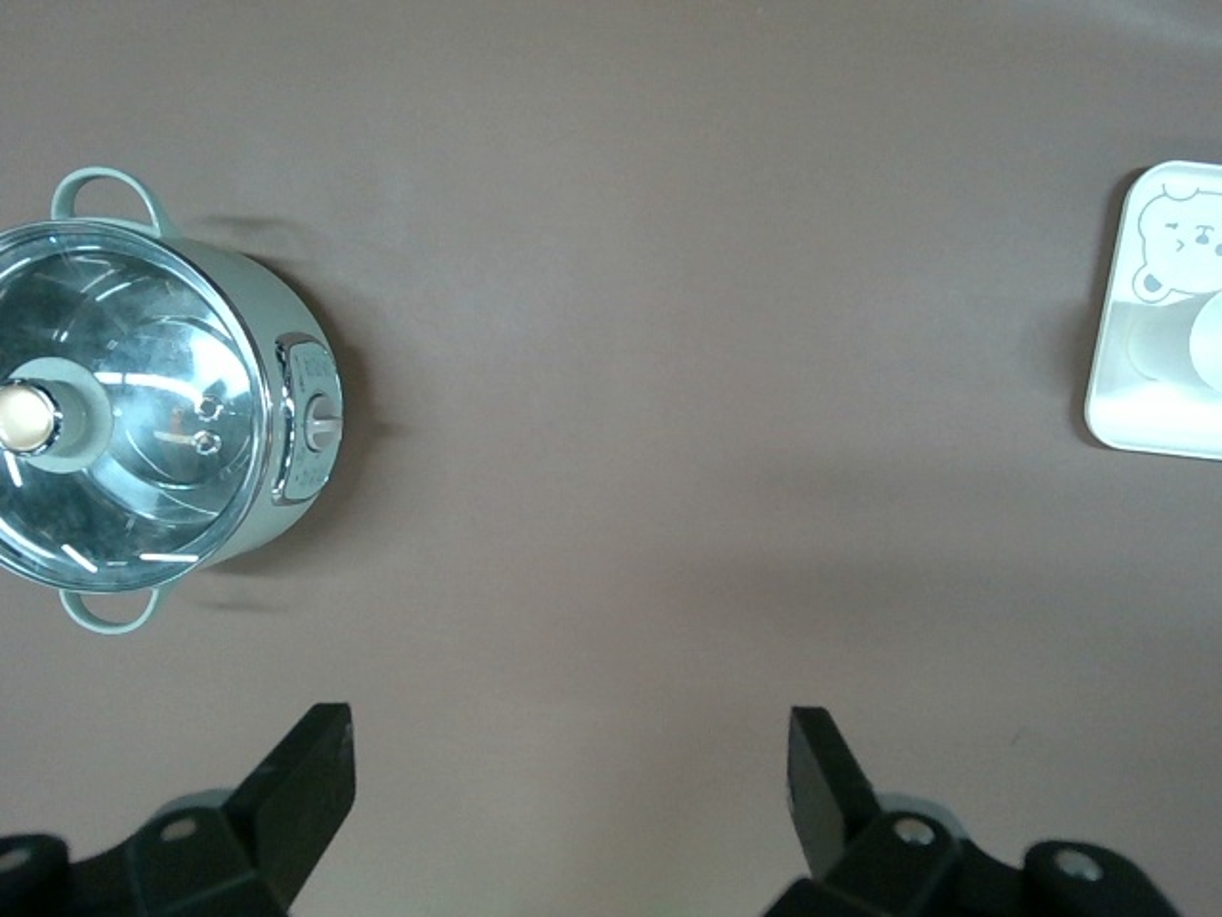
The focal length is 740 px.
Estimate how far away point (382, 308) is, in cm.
59.3
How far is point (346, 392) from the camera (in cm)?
60.3
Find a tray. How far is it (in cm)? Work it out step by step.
Position in the image: (1127, 411)
Opposite edges: (1153, 167), (1153, 453)
Span in pixels = 453 - 167 = 286 px
True span ≈ 22.0 cm
Distance from the camera = focal length * true span / span in pixels = 740 * 22.0 / 286 = 56.9 cm
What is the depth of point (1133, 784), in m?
0.629
